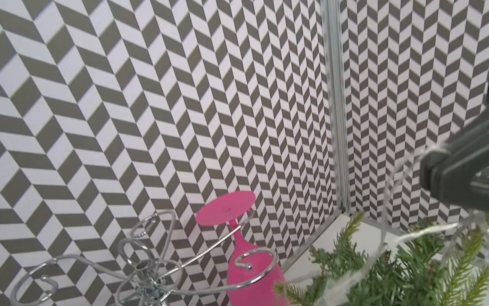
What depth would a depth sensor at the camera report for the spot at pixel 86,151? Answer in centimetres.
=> 39.1
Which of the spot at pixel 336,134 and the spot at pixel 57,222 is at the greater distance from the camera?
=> spot at pixel 336,134
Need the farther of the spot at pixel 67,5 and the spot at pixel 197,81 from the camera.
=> spot at pixel 197,81
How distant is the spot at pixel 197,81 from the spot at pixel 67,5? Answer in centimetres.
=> 17.1
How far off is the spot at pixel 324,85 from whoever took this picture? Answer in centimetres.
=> 65.8
